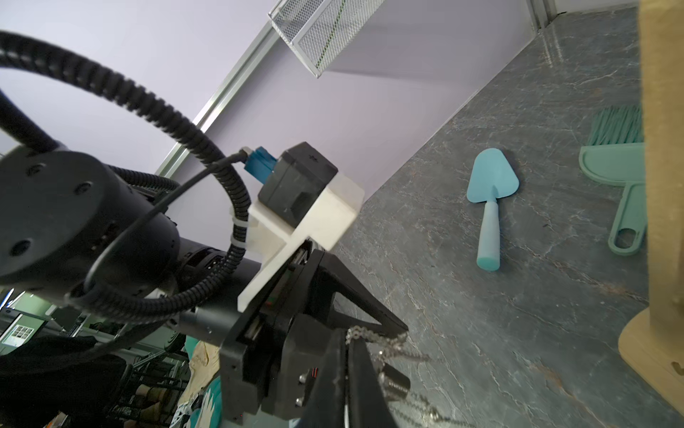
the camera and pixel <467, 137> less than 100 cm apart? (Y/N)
Y
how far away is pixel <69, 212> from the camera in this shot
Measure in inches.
4
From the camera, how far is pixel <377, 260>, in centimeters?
47
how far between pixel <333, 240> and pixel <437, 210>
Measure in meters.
0.36
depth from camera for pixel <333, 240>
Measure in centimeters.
12
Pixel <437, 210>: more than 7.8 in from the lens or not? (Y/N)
Y
